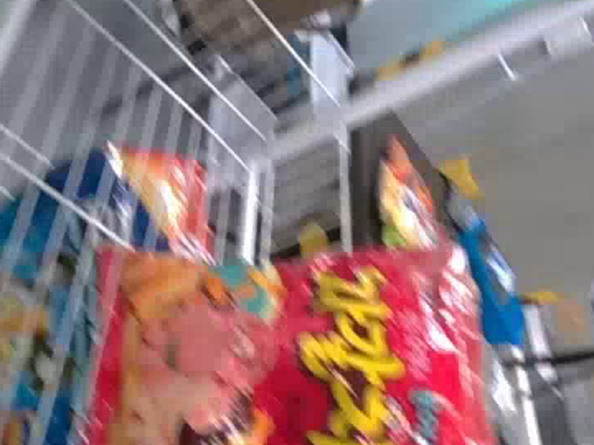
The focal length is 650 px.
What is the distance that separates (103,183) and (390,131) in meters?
1.244

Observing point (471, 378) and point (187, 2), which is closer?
point (471, 378)

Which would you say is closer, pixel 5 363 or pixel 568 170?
pixel 5 363

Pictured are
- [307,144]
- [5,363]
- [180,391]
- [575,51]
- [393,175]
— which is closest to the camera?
[180,391]

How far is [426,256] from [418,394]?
4.17 inches

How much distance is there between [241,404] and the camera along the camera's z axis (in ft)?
1.087

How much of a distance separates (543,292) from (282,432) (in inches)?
90.80

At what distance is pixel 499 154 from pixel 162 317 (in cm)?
181.6

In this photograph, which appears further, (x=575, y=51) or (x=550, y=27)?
(x=575, y=51)

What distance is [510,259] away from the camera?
233.0cm

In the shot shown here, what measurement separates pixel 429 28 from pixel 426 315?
234.5cm

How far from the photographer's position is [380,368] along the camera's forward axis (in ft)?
1.127

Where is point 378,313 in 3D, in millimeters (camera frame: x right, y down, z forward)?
(45, 52, 368)

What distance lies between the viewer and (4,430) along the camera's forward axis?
423 millimetres

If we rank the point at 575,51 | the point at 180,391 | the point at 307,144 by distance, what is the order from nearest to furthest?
the point at 180,391 < the point at 307,144 < the point at 575,51

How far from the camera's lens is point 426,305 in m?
0.385

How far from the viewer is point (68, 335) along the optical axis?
0.450 metres

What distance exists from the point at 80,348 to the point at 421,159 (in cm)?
147.5

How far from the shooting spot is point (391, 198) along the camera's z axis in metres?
1.361

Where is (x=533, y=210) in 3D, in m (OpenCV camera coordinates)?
(0.745, -0.036, 2.154)

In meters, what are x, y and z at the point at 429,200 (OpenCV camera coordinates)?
(0.318, -0.052, 1.629)

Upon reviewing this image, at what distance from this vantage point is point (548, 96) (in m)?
1.950

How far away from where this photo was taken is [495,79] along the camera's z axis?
6.530 ft
